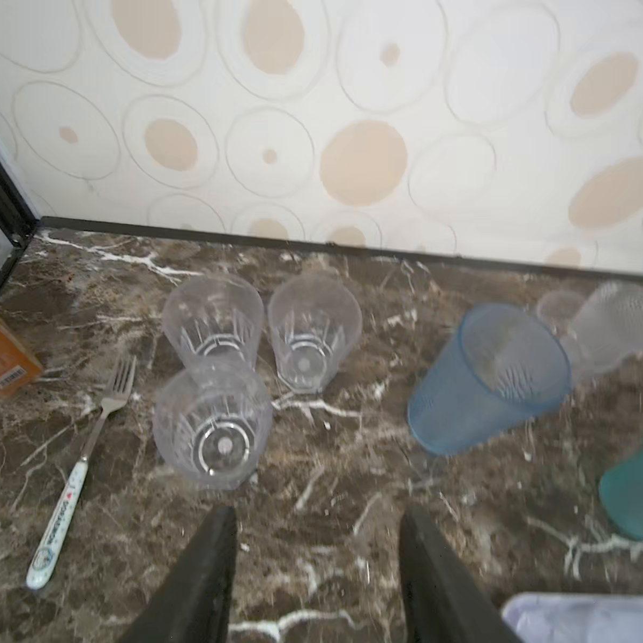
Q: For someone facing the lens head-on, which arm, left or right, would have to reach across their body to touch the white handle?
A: Left.
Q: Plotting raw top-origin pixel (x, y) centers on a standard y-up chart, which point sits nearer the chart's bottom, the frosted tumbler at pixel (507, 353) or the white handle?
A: The frosted tumbler.
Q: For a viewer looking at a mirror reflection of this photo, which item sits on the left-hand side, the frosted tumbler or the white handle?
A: The frosted tumbler.
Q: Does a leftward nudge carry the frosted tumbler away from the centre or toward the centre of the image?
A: Toward the centre.
